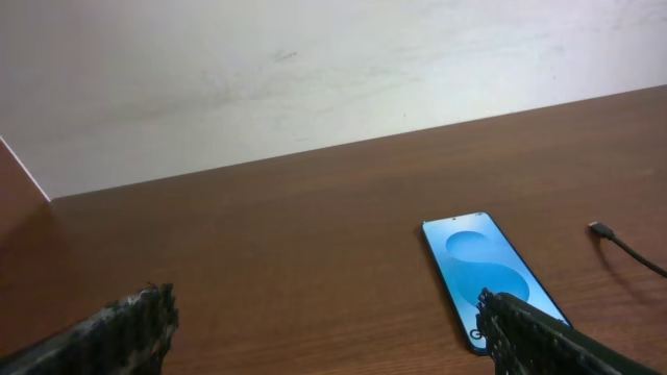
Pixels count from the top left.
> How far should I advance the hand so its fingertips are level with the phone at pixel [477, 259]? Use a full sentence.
Moving straight along its axis, the tool tip reaches the level of the phone at pixel [477, 259] after 18 centimeters.
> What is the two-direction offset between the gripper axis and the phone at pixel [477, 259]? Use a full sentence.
Aligning the claw with the phone at pixel [477, 259] in the gripper frame takes 14 centimeters right and 13 centimeters down.
